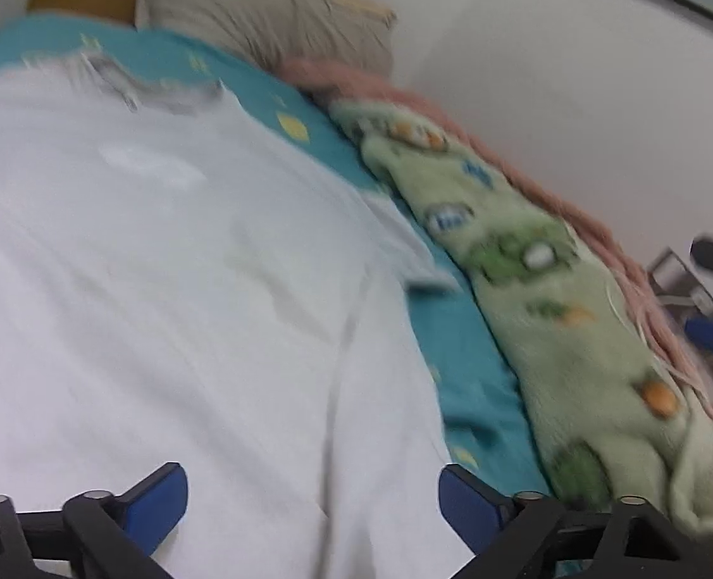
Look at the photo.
- How far away from the viewer does the white T-shirt at (88, 297) sit in inches?
- 8.3 inches, roughly.
- How much distance separates the camera from point (201, 12) in inches?
- It's about 32.2 inches away.
- How far back from the lens is point (452, 181) in inches?
- I'd say 29.1 inches.
- How far away does point (188, 29) sit from the point where this was shot in inches?
- I'd estimate 31.8 inches.
- Does point (454, 180) or point (535, 100) sit farther from the camera?
- My answer is point (535, 100).
